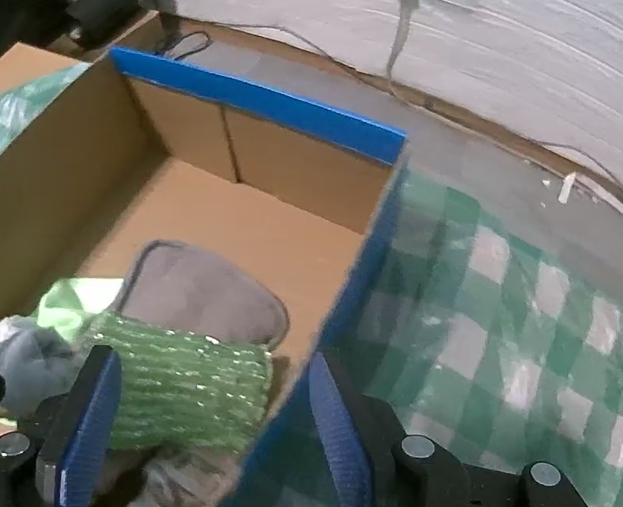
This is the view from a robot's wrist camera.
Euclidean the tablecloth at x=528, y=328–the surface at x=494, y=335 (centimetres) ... 3.0
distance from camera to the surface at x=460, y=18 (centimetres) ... 69.4
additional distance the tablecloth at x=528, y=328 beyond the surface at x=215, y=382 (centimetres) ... 6.1
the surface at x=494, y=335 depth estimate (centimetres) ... 28.4
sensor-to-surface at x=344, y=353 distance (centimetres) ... 28.6
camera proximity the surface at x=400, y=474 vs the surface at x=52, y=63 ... surface at x=400, y=474
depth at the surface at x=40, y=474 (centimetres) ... 6.2
